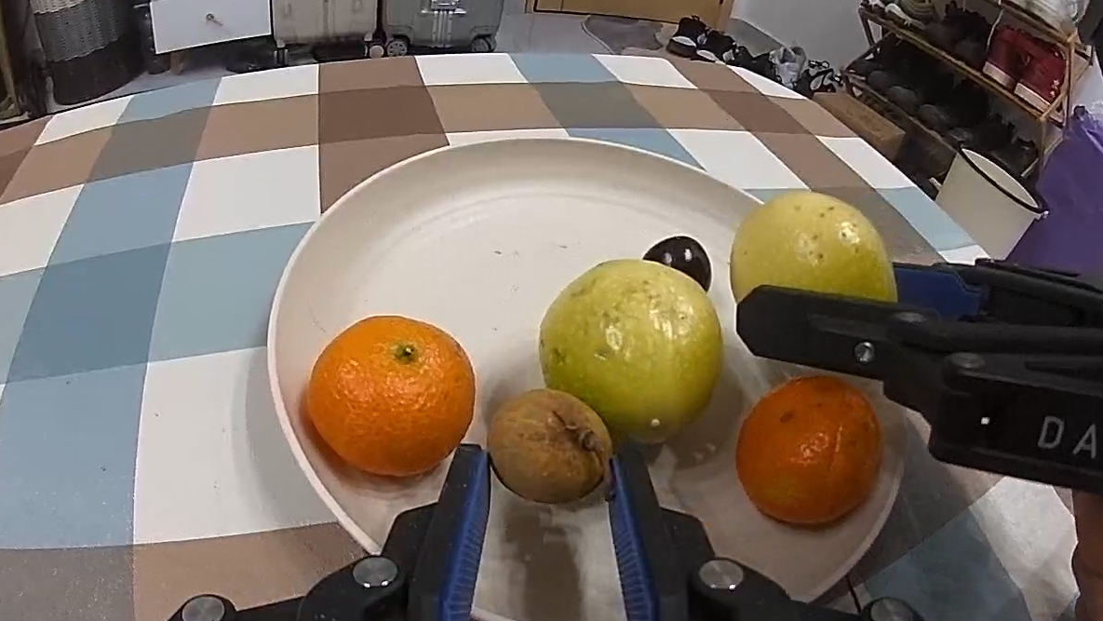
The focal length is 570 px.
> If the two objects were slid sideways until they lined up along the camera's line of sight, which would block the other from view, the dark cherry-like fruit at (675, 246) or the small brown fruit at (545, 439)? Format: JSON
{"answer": "the small brown fruit"}
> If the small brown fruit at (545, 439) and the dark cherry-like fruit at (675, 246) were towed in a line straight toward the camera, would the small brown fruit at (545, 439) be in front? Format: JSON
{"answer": "yes"}
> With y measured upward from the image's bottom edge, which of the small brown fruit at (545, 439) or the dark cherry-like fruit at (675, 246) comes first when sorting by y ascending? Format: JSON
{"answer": "the small brown fruit"}
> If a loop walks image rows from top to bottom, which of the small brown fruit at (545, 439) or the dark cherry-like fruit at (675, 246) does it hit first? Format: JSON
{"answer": "the dark cherry-like fruit"}
